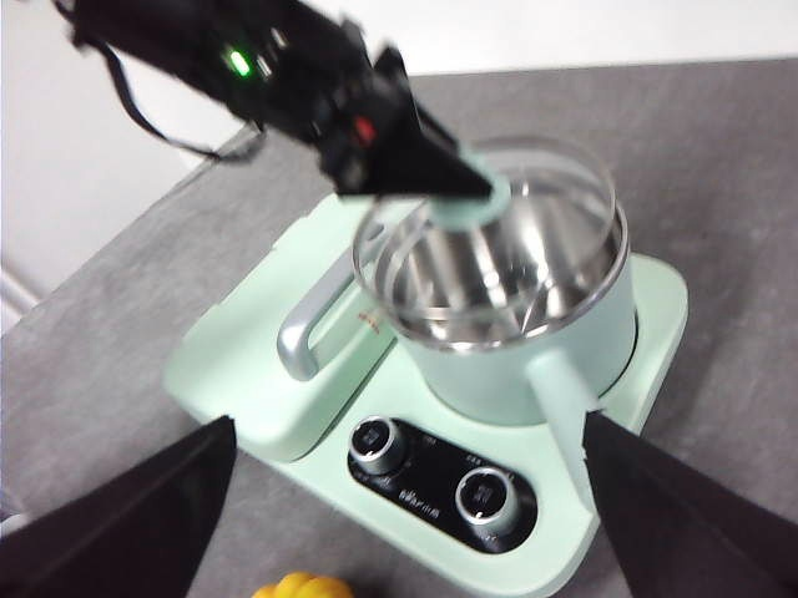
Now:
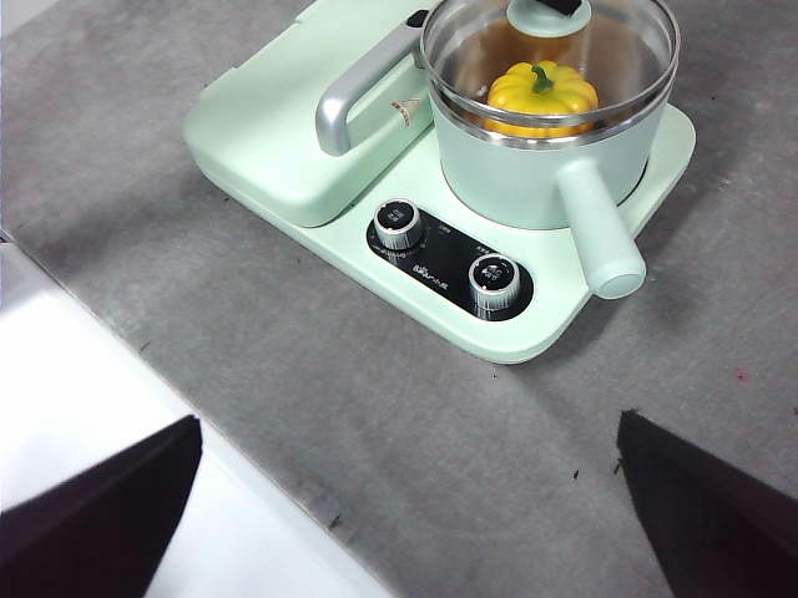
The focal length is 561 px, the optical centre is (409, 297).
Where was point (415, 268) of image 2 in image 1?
[402, 494]
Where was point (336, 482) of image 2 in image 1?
out of view
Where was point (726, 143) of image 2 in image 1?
[729, 281]
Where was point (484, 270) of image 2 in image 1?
[472, 492]
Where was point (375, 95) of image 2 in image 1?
[339, 312]
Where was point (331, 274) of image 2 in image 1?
[327, 504]
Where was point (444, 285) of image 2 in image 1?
[435, 513]
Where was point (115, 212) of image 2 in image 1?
[117, 465]
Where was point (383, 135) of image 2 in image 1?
[354, 348]
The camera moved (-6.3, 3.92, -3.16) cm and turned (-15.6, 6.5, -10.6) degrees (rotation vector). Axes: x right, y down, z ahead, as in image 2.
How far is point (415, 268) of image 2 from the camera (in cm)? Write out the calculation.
Match in image 1: (402, 494)
Lens distortion: small
Corrected for the turn = (402, 494) rotated by (15.6, -6.5, 10.6) degrees = (319, 325)
Parallax in x = 319 - 415 = -96 px
Pixels from centre = 319 - 409 = -90 px
Depth = (focal length * move right - pixels from centre * move ahead) / parallax = (561 * (-6.3) - (-90) * (-3.16)) / (-96) = (-3534.3 - 284.4) / (-96) = -3818.7 / (-96) = 39.8 cm
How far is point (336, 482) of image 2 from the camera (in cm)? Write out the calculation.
Match in image 1: out of view, so can't triangulate
Depth ~ 38.5 cm
